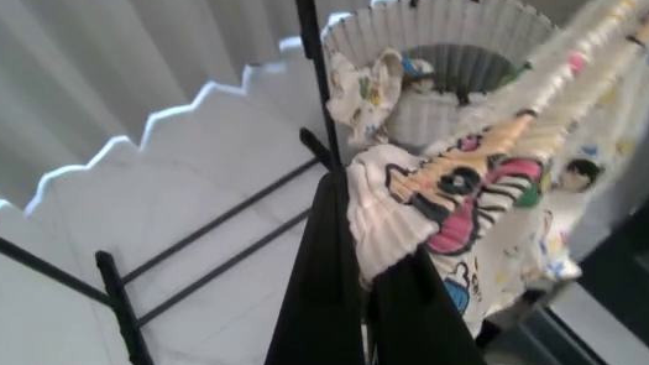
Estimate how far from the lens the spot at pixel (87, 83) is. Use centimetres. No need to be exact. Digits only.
118
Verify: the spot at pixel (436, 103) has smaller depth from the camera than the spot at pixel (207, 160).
Yes.
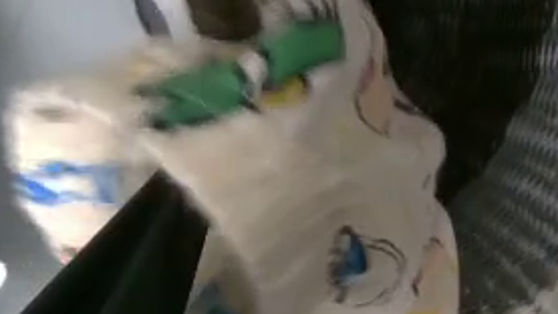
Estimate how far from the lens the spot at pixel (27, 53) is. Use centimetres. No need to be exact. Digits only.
59
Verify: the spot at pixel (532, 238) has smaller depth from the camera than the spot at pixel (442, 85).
Yes.
